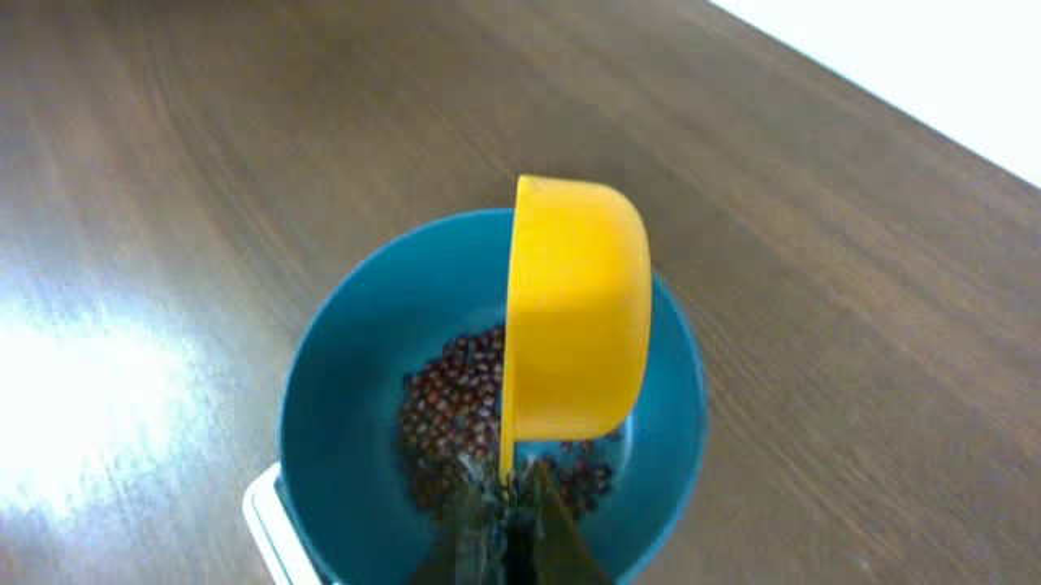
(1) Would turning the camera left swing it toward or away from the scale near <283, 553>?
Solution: Toward
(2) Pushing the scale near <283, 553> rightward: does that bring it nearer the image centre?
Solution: Yes
